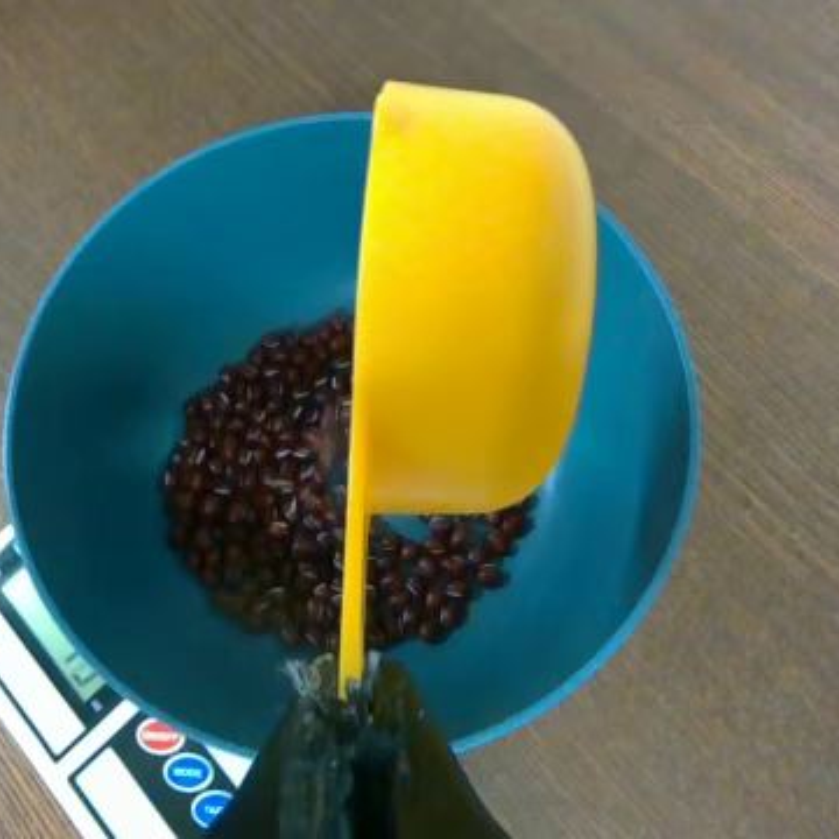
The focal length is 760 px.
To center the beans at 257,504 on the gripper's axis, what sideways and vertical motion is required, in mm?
34 mm to the left, 51 mm down
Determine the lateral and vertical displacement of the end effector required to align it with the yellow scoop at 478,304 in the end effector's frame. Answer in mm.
15 mm to the right, 44 mm up
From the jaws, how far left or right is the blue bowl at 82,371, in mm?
79 mm to the left
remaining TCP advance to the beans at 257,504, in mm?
131 mm
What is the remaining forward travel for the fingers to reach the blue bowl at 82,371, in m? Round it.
0.12 m
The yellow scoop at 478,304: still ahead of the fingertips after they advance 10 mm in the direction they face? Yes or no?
Yes
